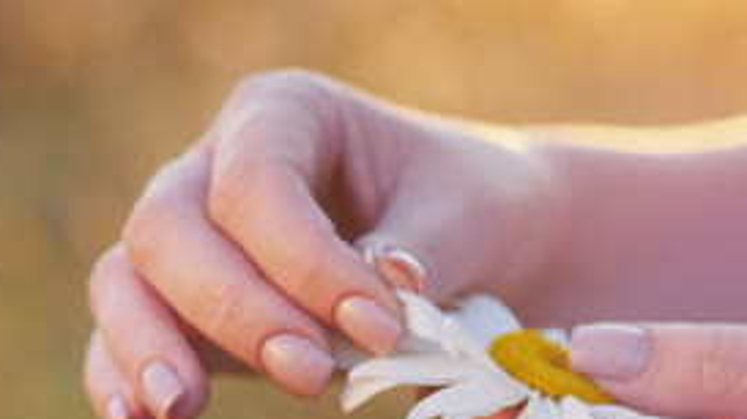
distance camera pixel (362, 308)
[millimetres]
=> ~390 mm
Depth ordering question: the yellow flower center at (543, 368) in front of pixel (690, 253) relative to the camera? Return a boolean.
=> true
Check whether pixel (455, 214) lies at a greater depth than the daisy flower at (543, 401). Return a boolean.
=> true
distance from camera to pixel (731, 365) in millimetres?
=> ~377 mm
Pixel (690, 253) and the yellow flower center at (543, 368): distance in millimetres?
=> ~146 mm
